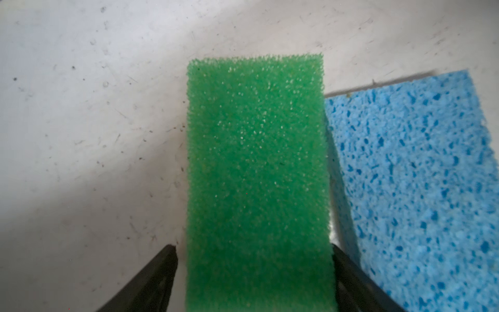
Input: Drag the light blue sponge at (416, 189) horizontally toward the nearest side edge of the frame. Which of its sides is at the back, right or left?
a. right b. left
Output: b.
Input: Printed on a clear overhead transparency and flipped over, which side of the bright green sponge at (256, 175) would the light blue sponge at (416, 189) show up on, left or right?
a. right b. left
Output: b.
